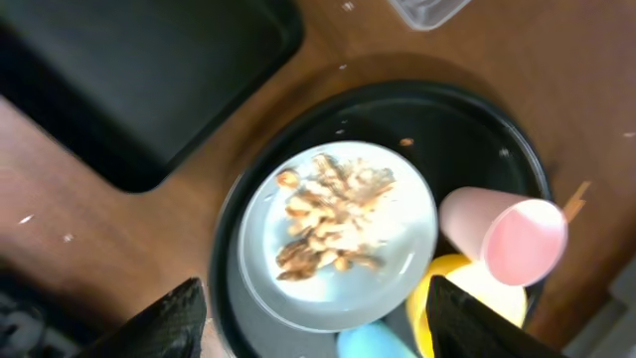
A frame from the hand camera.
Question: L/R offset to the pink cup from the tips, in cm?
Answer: right 18.8

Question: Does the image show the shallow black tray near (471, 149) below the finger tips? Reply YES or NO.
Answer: NO.

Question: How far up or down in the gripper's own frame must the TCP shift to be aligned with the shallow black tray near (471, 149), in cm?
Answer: down 4.4

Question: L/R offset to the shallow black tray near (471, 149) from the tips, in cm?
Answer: right 15.5

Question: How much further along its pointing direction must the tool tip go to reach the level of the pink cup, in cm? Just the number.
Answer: 16.9

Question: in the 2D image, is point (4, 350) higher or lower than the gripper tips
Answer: Lower.

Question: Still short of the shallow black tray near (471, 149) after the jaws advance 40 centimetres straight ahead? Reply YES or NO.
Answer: NO.

